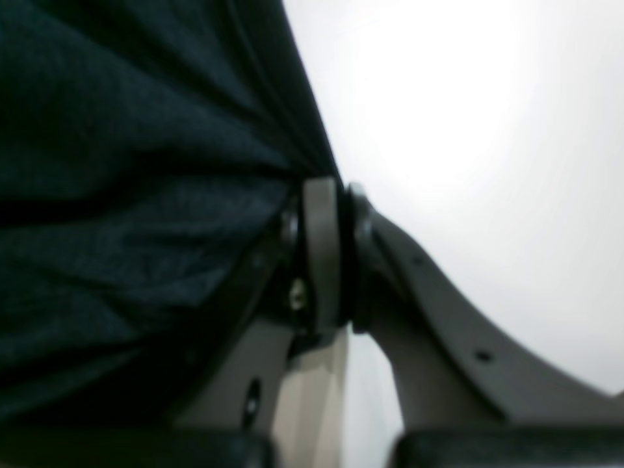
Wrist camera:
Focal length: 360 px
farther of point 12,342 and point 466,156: point 466,156
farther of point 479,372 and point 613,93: point 613,93
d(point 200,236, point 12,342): 2 inches
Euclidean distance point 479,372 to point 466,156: 4 inches
